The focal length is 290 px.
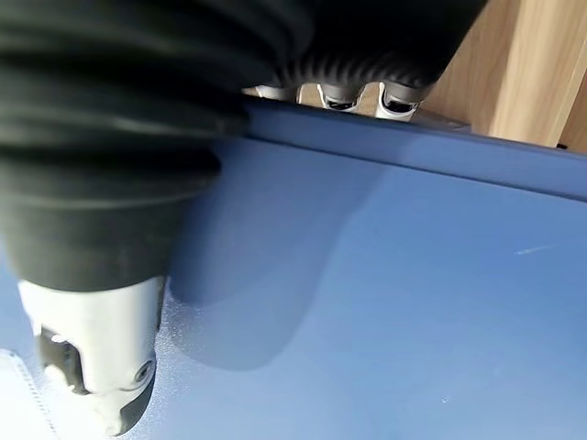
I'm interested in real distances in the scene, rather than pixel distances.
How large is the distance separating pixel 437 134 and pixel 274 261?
0.056m

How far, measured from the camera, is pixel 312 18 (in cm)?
5.1

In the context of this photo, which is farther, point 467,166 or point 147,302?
point 147,302

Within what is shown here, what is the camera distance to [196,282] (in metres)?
0.093

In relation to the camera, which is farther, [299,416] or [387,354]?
[299,416]

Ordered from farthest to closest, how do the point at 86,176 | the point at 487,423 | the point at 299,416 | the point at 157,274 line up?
the point at 299,416 > the point at 487,423 > the point at 157,274 > the point at 86,176

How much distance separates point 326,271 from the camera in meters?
0.098

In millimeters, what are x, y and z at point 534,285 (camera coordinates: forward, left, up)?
(87, -78, -15)

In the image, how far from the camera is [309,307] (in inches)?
3.99

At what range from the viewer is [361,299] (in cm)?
10.9

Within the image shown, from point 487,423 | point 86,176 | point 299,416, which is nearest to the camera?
point 86,176

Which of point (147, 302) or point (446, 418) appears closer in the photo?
point (147, 302)

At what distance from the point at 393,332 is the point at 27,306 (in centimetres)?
11.7

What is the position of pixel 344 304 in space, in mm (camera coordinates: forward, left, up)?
(110, -25, -27)

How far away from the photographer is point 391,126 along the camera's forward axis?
0.211 feet

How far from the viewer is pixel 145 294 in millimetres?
92

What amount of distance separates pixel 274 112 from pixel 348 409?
0.123 meters

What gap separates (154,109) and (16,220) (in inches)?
1.75

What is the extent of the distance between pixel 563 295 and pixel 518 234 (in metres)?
0.040

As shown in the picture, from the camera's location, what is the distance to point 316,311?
109 millimetres

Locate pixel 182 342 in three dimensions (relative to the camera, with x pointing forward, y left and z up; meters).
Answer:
(0.123, 0.041, -0.046)

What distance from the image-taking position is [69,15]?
42 millimetres

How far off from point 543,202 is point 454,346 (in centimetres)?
6.3
